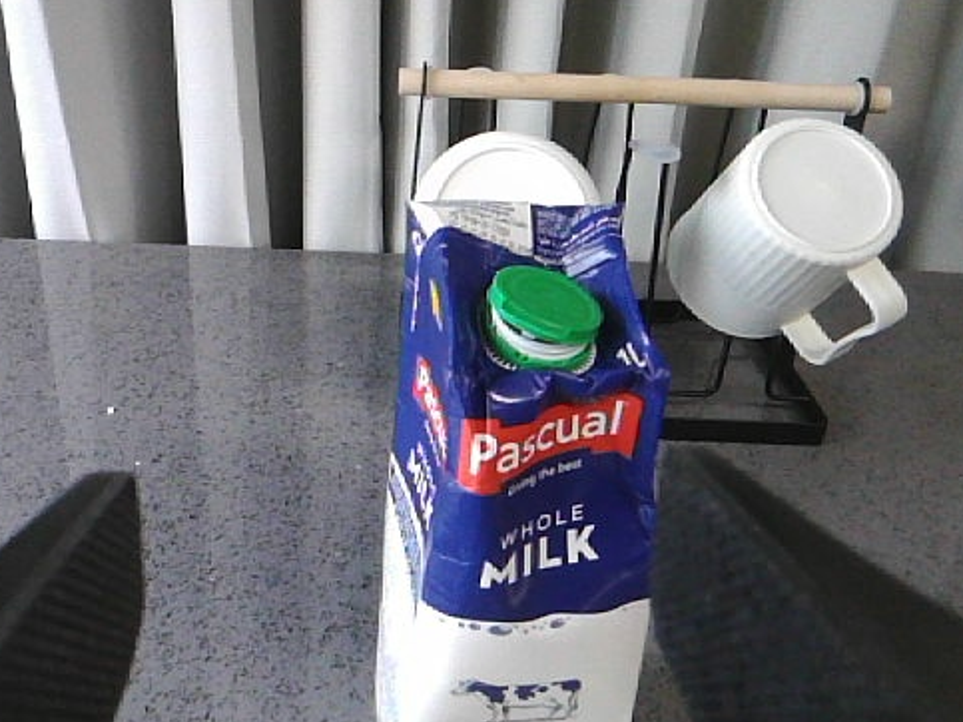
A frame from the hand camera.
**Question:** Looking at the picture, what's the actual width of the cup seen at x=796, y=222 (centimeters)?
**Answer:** roughly 9.9 centimeters

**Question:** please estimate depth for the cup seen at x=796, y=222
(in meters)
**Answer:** roughly 0.436 meters

